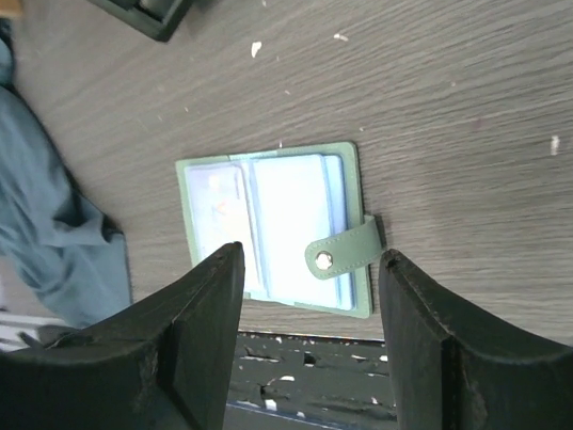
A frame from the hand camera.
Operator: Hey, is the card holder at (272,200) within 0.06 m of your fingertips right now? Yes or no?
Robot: no
